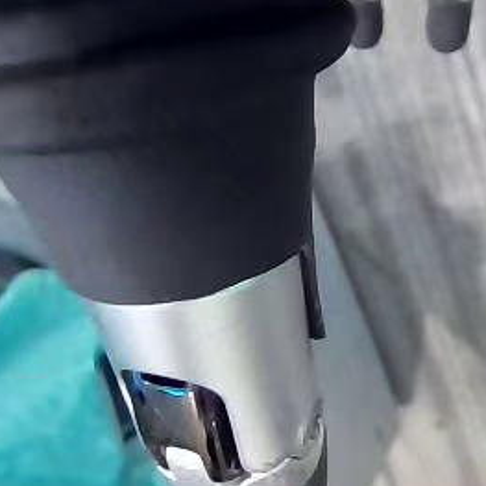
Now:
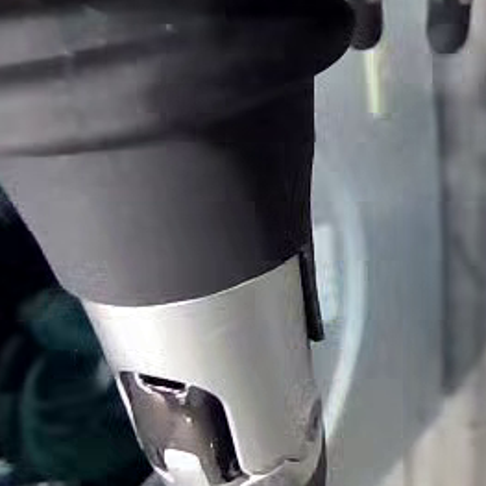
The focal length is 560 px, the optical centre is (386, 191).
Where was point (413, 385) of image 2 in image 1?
[361, 407]
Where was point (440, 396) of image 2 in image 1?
[395, 407]
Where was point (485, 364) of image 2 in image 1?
[427, 356]
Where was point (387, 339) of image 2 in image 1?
hidden
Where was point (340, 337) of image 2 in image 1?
hidden
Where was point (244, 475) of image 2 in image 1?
on the gripper
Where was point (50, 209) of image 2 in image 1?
on the gripper
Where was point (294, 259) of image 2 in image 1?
on the gripper
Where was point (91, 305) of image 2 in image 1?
on the gripper
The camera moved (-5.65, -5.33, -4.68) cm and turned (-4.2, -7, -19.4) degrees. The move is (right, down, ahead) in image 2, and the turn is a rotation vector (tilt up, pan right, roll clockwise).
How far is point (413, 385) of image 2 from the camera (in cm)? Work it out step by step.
In image 1: (361, 407)
Lens distortion: small
Corrected for the turn = (361, 407) rotated by (4.2, 7, 19.4) degrees = (366, 352)
Disparity in x = 366 - 413 = -47 px
Pixels from centre = 366 - 386 = -20 px
Depth = (focal length * move right - pixels from centre * move ahead) / disparity = (560 * (-5.65) - (-20) * (-4.68)) / (-47) = (-3164 - 93.6) / (-47) = -3257.6 / (-47) = 69.3 cm
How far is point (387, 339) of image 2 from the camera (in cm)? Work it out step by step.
In image 1: hidden, so can't triangulate
Depth ~ 62.6 cm
